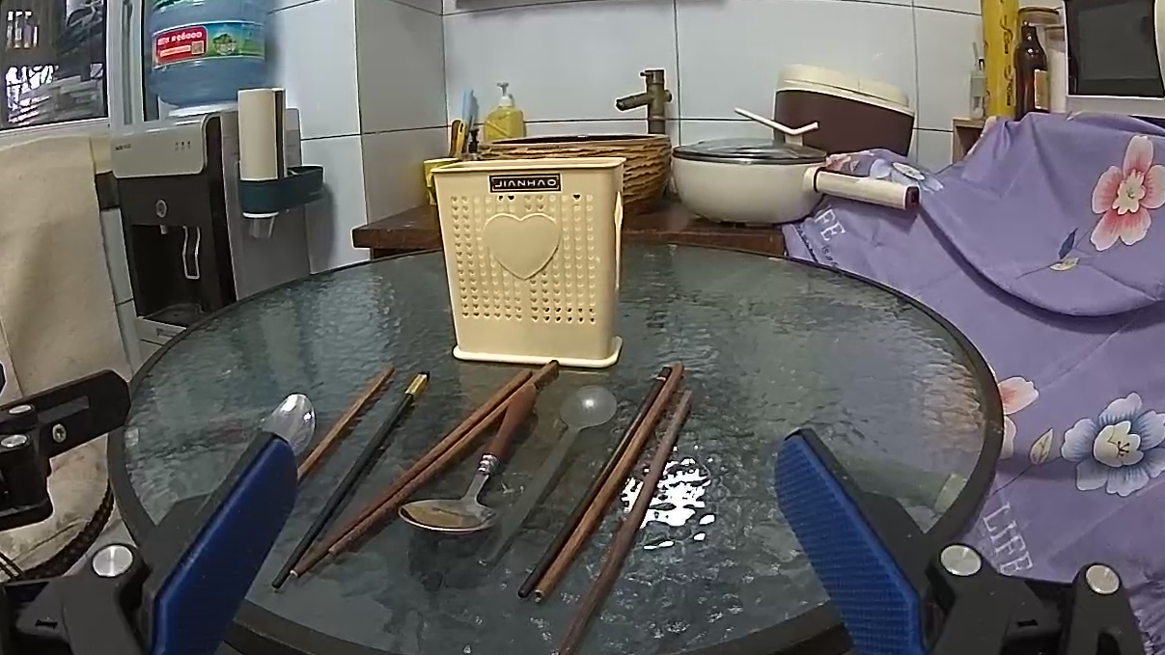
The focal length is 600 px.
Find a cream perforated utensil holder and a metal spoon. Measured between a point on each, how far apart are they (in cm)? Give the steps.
Cream perforated utensil holder: pixel (529, 233), depth ≈ 44.0 cm
Metal spoon: pixel (588, 407), depth ≈ 36.9 cm
Difference in the image plane ≈ 11.9 cm
Depth difference = 44.0 - 36.9 = 7.1 cm
Total distance = sqrt(difference in the image plane^2 + depth difference^2) = sqrt(11.9^2 + 7.1^2) = 13.9 cm
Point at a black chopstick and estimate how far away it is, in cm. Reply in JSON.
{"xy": [416, 386], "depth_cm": 42.1}
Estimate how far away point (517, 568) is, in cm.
24.2
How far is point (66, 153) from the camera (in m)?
0.924
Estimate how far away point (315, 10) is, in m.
1.115
